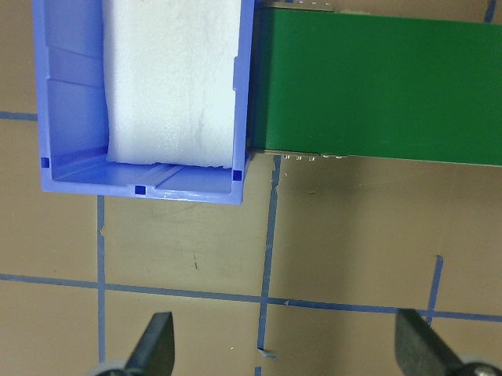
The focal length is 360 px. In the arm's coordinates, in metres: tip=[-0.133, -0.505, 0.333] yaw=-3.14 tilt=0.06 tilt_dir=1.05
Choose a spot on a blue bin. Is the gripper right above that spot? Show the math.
Blue bin: pixel (68, 25)
Spot straight below the gripper: (271, 190)
Gap right in the image ≈ -0.204 m
Gap up in the image ≈ 0.192 m
Image right, in the arm's axes = (cos(yaw), sin(yaw)) = (cos(-3.14), sin(-3.14)) = (-1.000, -0.002)
Image up, in the arm's axes = (-sin(yaw), cos(yaw)) = (0.002, -1.000)
Move = gap right × image right + gap up × image up = -0.204 × (-1.000, -0.002) + 0.192 × (0.002, -1.000) = (0.204, -0.192) m
Goal = tip + move = (-0.133, -0.505) + (0.204, -0.192) = (0.071, -0.697) m
Length of the move = √(0.204² + (-0.192)²) = 0.280 m
Lined up (within 0.02 m)? 0.280 ≥ 0.02, so no
